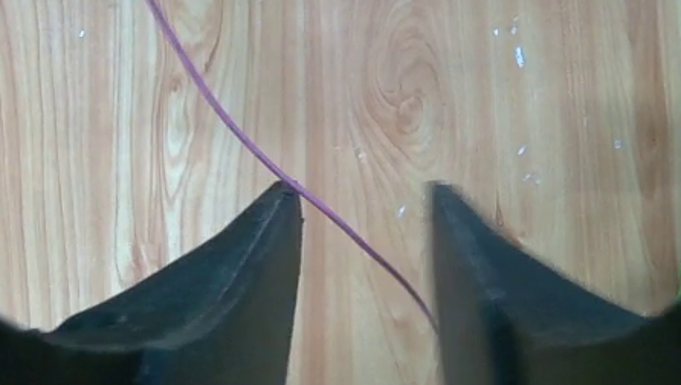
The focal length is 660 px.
Input: What's the depth to the surface at (150,12)?
Options: 762 mm | 440 mm | 1321 mm | 254 mm
Output: 254 mm
Input: From the camera, how far is the surface at (472,57)?
Options: 259 mm | 134 mm
Output: 259 mm
Input: From the surface at (150,12), how far is the surface at (472,57)?
Options: 341 mm | 129 mm | 210 mm
Output: 129 mm
Input: Depth of the surface at (332,294) from the viewer?
Options: 44 mm | 259 mm | 143 mm | 79 mm
Output: 259 mm
